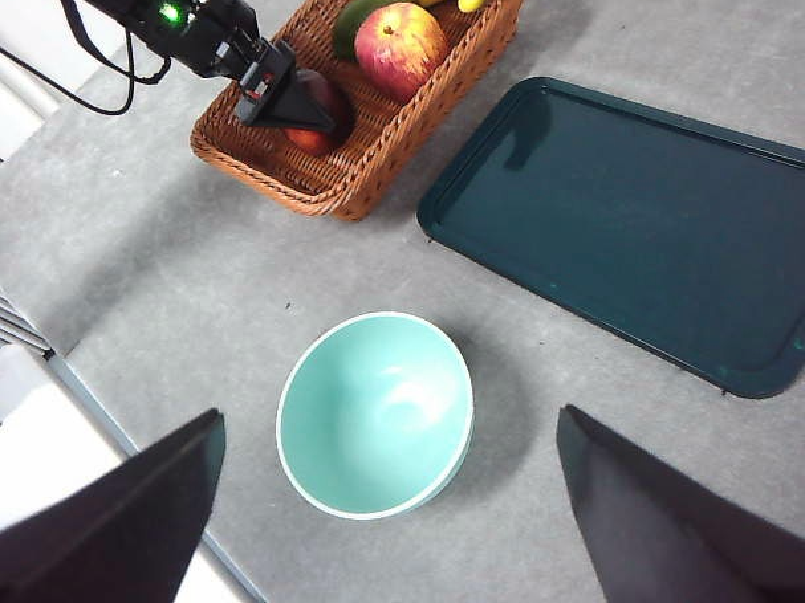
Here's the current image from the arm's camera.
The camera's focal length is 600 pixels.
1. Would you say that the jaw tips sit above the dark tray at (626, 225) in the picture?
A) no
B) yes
A
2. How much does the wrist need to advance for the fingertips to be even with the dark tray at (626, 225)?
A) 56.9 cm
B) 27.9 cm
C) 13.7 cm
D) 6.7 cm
B
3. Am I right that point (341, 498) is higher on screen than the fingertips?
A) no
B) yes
A
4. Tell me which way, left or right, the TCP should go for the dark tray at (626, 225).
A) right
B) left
A
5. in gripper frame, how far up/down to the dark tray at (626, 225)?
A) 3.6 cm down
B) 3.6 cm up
A
